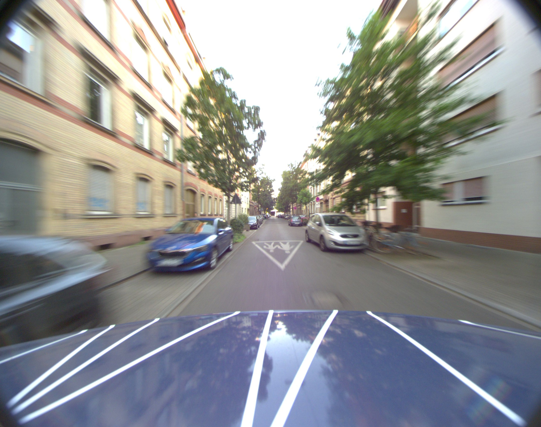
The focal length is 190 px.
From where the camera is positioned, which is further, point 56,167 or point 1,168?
point 56,167

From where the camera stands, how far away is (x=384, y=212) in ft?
47.2

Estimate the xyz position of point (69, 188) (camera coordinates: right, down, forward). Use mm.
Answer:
(-6499, -880, 6099)

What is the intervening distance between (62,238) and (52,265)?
244 inches

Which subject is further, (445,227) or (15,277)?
(445,227)

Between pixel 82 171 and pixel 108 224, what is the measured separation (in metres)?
2.15

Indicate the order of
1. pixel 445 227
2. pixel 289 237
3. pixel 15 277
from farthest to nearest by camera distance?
1. pixel 289 237
2. pixel 445 227
3. pixel 15 277

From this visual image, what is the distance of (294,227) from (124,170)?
16.9 meters

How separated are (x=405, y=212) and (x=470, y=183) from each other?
510 centimetres

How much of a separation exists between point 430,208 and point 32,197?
628 inches

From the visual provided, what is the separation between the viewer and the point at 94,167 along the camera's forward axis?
23.0ft

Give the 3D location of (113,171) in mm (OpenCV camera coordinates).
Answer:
(-6522, -1816, 7842)

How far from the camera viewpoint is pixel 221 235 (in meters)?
6.24

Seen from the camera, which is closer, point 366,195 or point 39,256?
point 39,256

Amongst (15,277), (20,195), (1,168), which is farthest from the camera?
(20,195)

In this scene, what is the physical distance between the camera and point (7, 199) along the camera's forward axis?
490cm

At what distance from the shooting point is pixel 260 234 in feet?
50.5

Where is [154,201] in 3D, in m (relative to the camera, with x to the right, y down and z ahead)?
(-6.47, -0.77, 10.55)

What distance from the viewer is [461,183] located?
8.47 m

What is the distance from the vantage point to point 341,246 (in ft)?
22.9

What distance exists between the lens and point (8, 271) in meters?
1.44

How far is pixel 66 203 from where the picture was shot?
19.9 feet

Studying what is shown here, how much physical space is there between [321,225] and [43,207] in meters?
9.21
